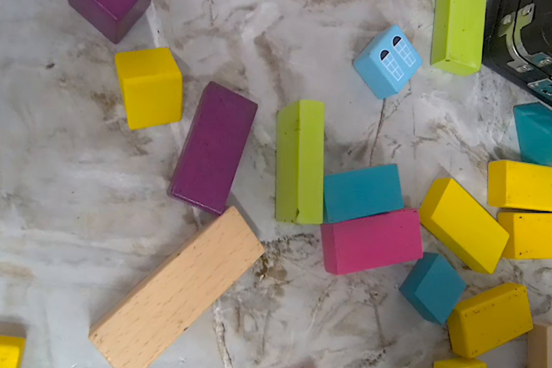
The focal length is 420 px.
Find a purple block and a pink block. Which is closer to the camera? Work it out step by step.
Purple block: pixel (220, 130), depth: about 21.4 cm
Pink block: pixel (376, 241), depth: about 24.1 cm
Depths: 21.4 < 24.1
Closer to the camera: purple block
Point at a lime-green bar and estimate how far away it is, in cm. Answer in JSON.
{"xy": [302, 118], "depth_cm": 21.3}
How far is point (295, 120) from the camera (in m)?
0.22
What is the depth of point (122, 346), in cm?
19.3
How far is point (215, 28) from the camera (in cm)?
23.1
